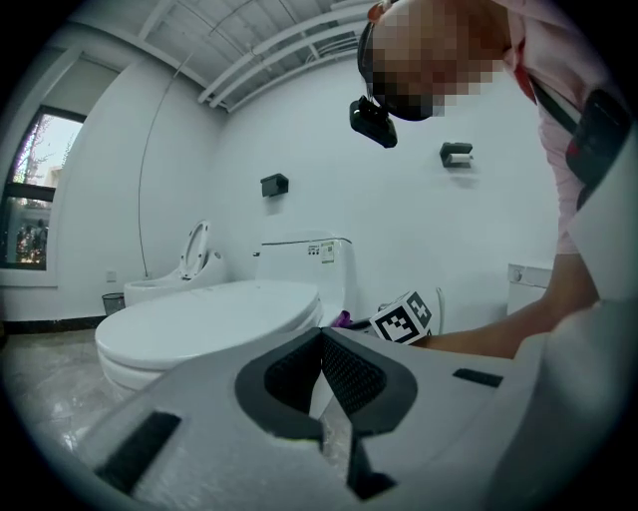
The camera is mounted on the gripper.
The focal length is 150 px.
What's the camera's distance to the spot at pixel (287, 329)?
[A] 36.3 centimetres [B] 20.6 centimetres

B

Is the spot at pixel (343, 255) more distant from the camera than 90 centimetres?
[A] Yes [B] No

B

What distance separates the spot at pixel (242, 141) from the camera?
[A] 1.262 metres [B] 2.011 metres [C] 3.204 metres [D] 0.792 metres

A

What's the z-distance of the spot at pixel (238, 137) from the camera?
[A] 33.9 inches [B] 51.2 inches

B

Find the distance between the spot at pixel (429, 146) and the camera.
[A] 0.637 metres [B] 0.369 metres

A

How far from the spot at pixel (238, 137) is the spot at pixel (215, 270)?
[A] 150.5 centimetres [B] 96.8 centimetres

A

